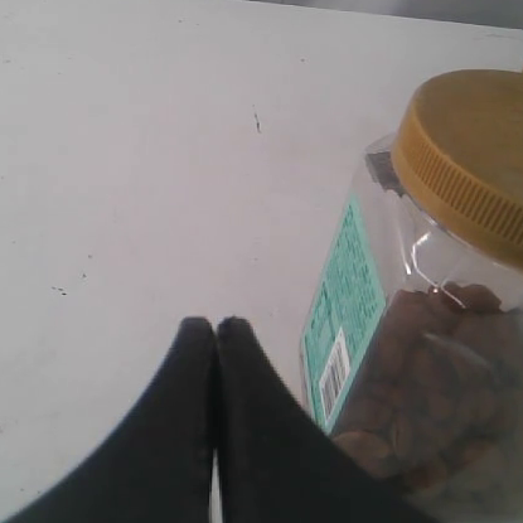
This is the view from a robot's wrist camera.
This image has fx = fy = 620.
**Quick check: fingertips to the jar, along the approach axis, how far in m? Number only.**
0.060

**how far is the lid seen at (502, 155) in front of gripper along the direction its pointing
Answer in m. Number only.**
0.073

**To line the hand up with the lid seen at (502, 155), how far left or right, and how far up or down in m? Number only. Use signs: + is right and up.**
0.084, 0.020

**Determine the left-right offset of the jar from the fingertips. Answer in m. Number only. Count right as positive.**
0.073

